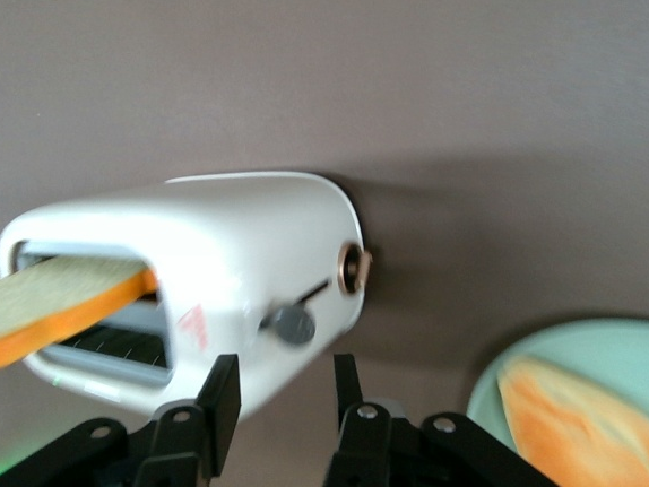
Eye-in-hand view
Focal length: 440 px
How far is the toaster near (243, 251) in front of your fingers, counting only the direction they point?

Roughly 0.073 m.

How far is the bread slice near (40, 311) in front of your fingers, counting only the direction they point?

Roughly 0.066 m.

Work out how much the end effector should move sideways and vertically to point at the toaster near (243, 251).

Left 0.028 m; up 0.026 m.

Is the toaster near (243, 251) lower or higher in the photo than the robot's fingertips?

Higher.

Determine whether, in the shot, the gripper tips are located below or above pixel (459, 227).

Below.

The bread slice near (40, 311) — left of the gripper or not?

Yes.

